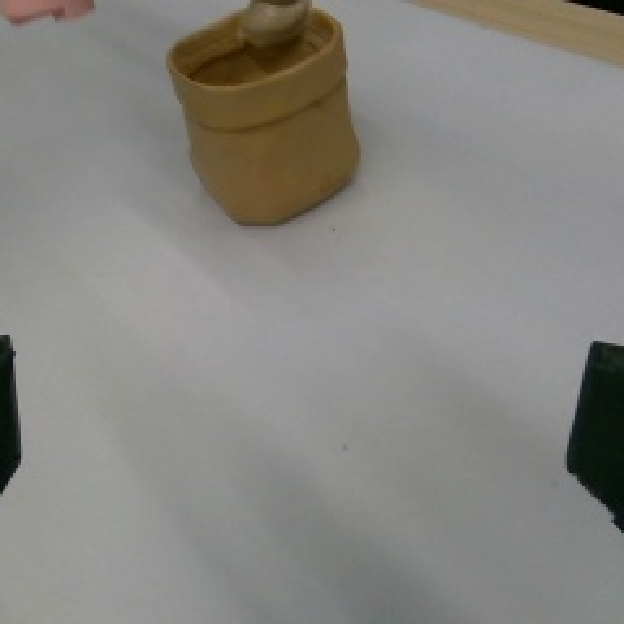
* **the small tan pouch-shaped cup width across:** 72 mm.
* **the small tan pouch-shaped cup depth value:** 226 mm.
